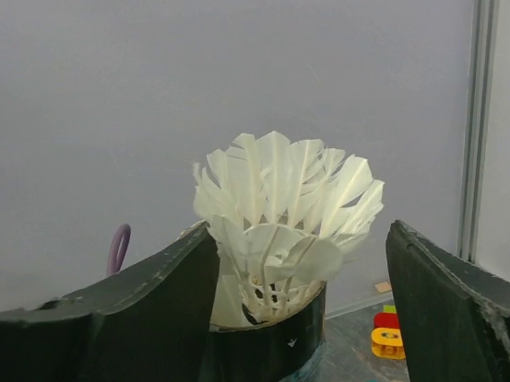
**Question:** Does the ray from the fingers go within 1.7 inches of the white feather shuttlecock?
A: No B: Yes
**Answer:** B

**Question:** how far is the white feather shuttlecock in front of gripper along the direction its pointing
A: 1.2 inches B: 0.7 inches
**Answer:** A

